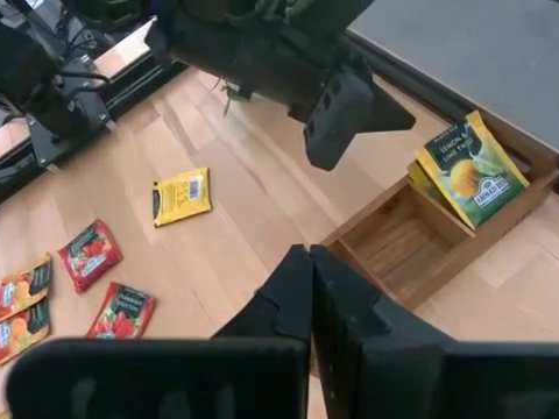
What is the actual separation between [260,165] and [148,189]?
152mm

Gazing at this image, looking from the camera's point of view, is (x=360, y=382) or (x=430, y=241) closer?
(x=360, y=382)

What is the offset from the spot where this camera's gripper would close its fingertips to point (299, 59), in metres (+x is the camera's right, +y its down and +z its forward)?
(0.006, -0.123, 0.156)

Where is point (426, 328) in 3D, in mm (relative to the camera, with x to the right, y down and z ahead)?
(26, 21, 66)

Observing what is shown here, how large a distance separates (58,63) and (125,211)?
29.2cm

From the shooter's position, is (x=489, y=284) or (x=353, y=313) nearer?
(x=353, y=313)

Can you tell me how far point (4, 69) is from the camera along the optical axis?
0.436 meters

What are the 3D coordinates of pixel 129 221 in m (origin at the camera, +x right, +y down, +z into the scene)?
(-0.184, 0.015, 0.461)

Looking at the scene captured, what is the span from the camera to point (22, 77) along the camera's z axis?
1.503 ft

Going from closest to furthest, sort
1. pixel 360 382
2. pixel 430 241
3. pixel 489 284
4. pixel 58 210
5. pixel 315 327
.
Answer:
1. pixel 360 382
2. pixel 315 327
3. pixel 489 284
4. pixel 430 241
5. pixel 58 210

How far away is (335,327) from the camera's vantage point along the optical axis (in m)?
0.075

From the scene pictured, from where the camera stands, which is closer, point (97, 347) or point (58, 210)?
point (97, 347)

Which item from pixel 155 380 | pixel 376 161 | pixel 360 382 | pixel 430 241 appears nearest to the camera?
pixel 155 380

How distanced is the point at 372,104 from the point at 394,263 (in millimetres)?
161

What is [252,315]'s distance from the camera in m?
0.068

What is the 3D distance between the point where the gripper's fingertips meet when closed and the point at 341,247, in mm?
210

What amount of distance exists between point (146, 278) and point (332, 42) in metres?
0.305

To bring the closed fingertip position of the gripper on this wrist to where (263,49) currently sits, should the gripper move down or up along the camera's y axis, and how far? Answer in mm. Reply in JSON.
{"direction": "up", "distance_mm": 128}

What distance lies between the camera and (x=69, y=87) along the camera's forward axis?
55.3 centimetres

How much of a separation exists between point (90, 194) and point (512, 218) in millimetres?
490

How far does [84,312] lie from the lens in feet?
1.363

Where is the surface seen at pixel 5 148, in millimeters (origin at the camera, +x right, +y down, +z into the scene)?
(-465, -103, 624)

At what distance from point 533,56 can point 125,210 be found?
1537 millimetres

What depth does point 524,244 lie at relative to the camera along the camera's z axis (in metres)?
0.313

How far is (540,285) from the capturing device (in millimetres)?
296

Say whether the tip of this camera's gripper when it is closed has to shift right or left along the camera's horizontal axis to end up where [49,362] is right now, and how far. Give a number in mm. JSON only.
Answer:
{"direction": "left", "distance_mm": 29}

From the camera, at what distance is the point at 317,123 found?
23.8 cm
